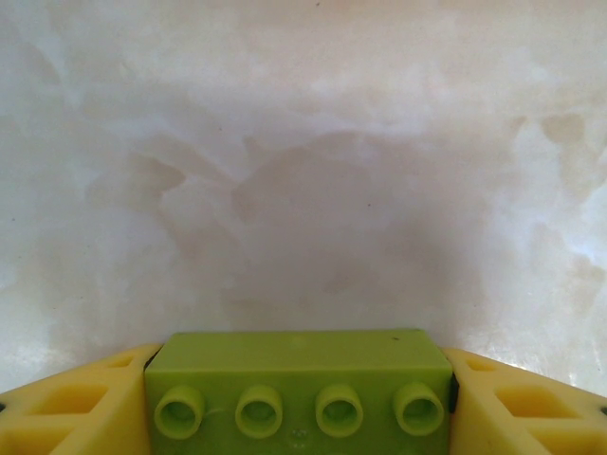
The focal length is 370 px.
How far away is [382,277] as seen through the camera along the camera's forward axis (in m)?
0.092

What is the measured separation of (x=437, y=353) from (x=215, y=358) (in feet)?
0.157

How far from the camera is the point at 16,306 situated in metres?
0.093

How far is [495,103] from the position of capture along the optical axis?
8.6 centimetres

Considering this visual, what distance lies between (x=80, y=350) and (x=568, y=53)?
13.8 centimetres

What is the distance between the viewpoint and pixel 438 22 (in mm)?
83

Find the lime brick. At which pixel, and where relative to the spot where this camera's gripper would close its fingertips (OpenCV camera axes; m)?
(299, 389), offset (0.000, -0.003, -0.020)

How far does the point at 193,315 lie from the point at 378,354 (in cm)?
4.6

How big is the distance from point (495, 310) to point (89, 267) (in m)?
0.102

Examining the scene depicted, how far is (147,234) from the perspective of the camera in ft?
0.297

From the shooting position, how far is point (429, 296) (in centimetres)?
9.3

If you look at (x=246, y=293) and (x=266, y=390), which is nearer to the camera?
(x=266, y=390)

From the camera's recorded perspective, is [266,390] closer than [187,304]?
Yes

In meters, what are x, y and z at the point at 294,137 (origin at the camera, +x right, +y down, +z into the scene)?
(-0.001, -0.022, 0.087)

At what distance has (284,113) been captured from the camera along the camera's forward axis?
8.6 cm

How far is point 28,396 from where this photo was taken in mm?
67

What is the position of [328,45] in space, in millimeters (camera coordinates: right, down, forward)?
(7, -42, 84)
